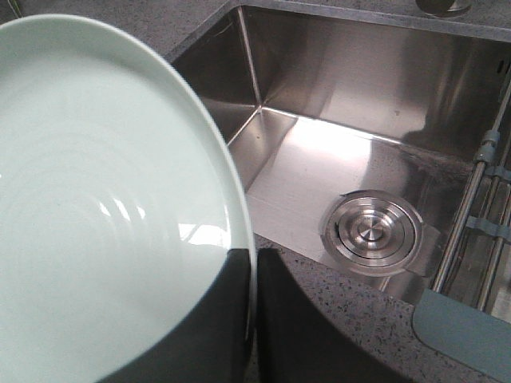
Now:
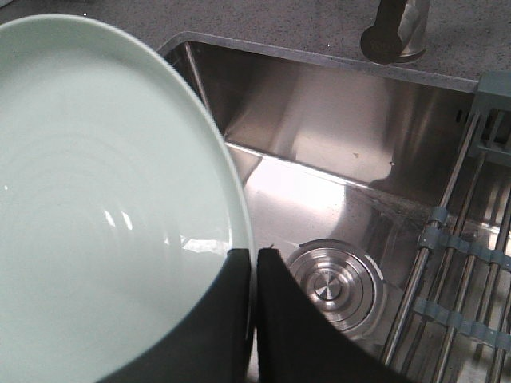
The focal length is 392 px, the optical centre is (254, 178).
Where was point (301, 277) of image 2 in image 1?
[345, 222]
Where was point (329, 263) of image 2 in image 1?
[371, 210]
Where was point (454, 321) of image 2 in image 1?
[503, 232]
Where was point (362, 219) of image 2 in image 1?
[401, 172]
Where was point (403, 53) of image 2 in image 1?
[451, 8]
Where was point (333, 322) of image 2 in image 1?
[374, 259]
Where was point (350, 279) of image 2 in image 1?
[391, 223]
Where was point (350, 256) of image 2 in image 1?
[390, 204]
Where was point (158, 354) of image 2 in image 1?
on the gripper
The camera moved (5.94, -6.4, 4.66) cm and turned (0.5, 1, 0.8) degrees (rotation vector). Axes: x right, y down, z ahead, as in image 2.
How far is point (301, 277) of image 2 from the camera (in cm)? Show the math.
In image 1: (345, 222)
Lens distortion: small
Corrected for the turn = (345, 222) rotated by (-0.5, -1, -0.8) degrees = (339, 224)
Parallax in y = 224 − 277 = -53 px
Pixels from centre = 224 − 178 = 46 px
Depth = (focal length × move down − pixels from centre × move ahead) ÷ parallax = (392 × (-6.4) − 46 × 4.66) ÷ (-53) = (-2508.8 − 214.36) ÷ (-53) = -2723.16 ÷ (-53) = 51.4 cm
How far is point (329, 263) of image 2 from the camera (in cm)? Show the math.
In image 1: (371, 210)
Lens distortion: small
Corrected for the turn = (371, 210) rotated by (-0.5, -1, -0.8) degrees = (364, 212)
Parallax in y = 212 − 263 = -51 px
Pixels from centre = 212 − 178 = 34 px
Depth = (focal length × move down − pixels from centre × move ahead) ÷ parallax = (392 × (-6.4) − 34 × 4.66) ÷ (-51) = (-2508.8 − 158.44) ÷ (-51) = -2667.24 ÷ (-51) = 52.3 cm
